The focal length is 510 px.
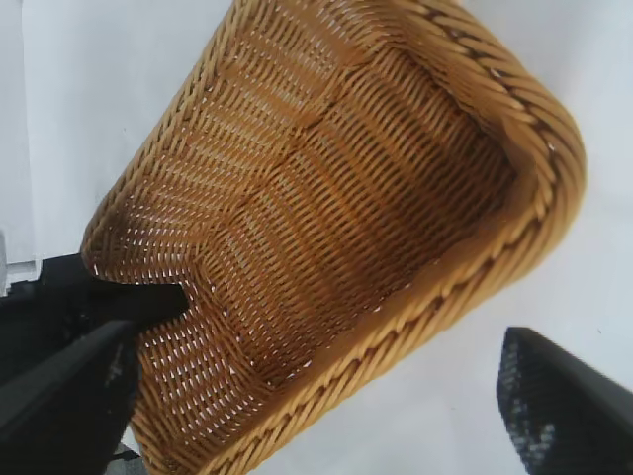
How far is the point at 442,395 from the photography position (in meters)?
0.29

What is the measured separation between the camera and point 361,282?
0.31m

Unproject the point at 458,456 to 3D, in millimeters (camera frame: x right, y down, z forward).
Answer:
(77, 129, 286)

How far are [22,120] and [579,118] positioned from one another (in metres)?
0.66

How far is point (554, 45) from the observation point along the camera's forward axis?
0.808 feet

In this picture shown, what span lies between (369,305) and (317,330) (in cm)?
4.5

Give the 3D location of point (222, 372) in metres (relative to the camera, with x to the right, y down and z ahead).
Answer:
(-0.065, 0.098, 0.340)

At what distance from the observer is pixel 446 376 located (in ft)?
0.94

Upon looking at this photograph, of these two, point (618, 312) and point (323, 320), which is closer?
point (618, 312)

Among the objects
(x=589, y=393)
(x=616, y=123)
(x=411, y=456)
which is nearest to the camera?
(x=589, y=393)

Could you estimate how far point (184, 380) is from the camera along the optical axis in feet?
1.07

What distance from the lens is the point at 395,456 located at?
1.025 feet

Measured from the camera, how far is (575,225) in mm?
244

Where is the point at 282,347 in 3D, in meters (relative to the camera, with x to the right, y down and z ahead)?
(-0.026, 0.084, 0.348)

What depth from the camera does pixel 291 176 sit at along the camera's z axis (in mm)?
344

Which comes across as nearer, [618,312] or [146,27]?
[618,312]

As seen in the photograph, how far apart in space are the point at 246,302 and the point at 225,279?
0.080ft

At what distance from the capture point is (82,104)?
549 millimetres

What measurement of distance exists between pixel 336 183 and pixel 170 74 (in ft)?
0.71

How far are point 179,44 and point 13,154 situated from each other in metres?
0.36

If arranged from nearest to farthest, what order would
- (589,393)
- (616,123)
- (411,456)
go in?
1. (589,393)
2. (616,123)
3. (411,456)

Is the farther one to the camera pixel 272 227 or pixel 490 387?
pixel 272 227

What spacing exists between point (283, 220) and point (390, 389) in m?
0.13
